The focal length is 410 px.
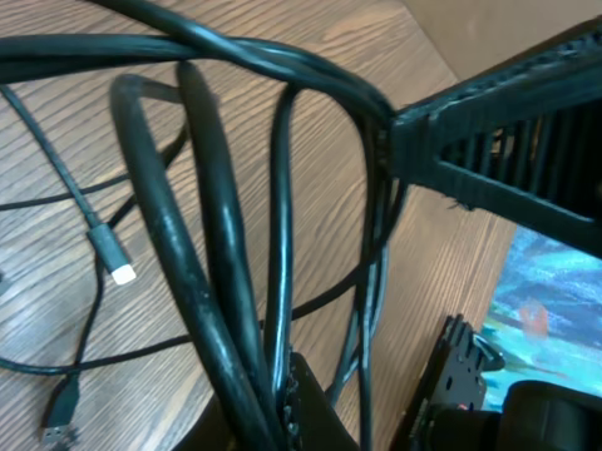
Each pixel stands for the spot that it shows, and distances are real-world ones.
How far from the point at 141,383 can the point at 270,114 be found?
29.3cm

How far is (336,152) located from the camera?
0.486 metres

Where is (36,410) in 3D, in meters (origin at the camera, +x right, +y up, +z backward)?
(-0.168, -0.118, -0.247)

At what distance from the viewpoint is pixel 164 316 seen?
12.30 inches

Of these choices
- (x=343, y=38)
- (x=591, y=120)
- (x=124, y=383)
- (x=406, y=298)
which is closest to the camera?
(x=591, y=120)

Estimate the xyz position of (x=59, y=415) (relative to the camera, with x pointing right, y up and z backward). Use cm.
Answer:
(-15.6, -12.3, -25.2)

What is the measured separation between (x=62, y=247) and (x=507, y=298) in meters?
0.969

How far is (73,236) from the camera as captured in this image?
29.1cm

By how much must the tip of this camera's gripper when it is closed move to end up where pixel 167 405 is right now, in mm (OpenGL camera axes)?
(-92, -99, -200)

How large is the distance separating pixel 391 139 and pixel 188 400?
263 millimetres

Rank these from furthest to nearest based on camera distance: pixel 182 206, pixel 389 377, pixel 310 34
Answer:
pixel 310 34
pixel 389 377
pixel 182 206

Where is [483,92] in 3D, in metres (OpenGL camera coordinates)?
(0.053, 0.039, -0.121)

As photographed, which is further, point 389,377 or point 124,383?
point 389,377

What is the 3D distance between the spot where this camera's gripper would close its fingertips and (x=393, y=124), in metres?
0.081

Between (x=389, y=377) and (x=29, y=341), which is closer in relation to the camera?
(x=29, y=341)

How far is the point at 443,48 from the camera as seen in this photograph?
0.709m

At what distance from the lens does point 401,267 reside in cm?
49.1

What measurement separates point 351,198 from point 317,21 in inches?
9.98

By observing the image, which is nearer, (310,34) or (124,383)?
(124,383)

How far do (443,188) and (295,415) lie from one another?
0.301 ft

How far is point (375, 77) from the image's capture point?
1.908ft

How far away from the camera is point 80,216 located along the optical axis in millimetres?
298

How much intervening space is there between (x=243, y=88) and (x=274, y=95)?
0.124 ft

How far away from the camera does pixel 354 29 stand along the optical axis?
589 mm

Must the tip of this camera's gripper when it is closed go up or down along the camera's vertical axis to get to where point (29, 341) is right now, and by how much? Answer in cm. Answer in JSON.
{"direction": "down", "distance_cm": 4.2}

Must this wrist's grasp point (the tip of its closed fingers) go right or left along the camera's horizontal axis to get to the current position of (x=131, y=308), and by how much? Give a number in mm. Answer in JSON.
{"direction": "left", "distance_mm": 122}

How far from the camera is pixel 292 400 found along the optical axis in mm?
69
